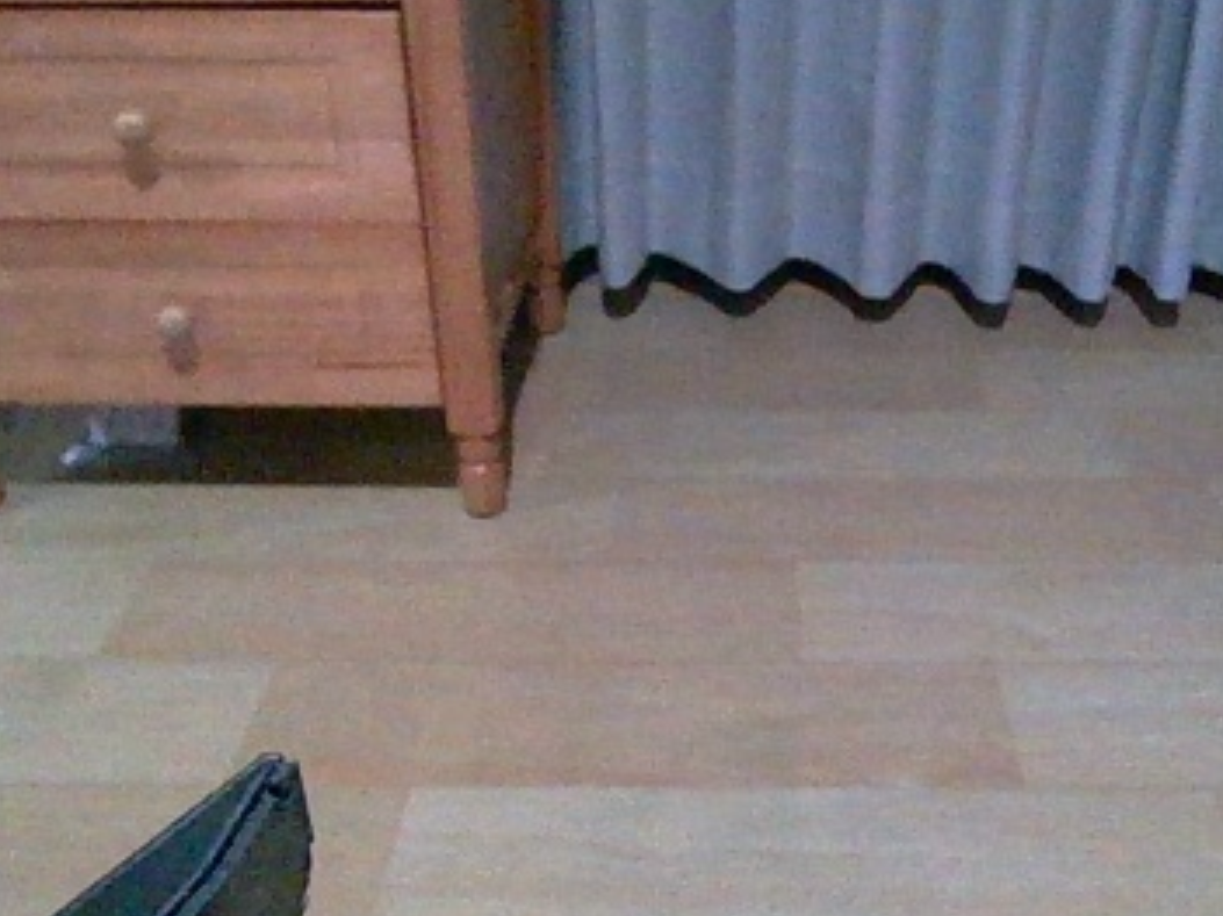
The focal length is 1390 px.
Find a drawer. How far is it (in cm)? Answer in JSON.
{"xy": [134, 116], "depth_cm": 92.6}
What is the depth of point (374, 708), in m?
0.948
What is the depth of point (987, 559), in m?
1.112
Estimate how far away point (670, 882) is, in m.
0.817
